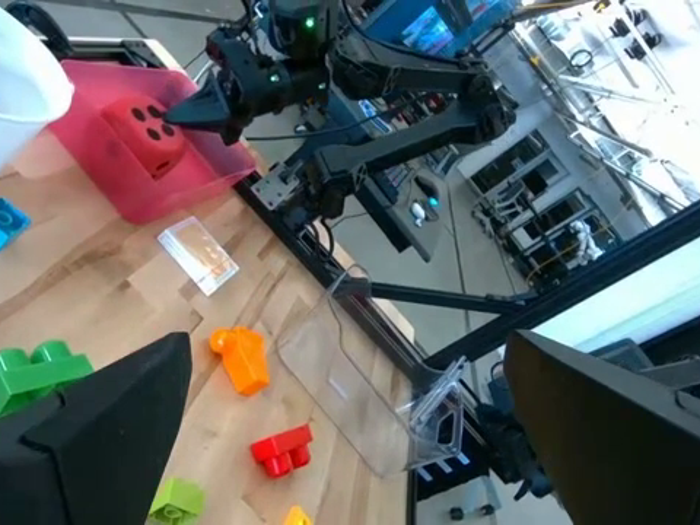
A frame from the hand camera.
As for point (162, 124) and point (632, 123), the farther away is point (632, 123).
In this image, point (601, 194) is behind point (3, 35) by roughly 184.1 in.
The camera sees point (621, 75) at a depth of 191.8 in.
Seen from the camera, point (247, 261) lies at a depth of 26.0 in.
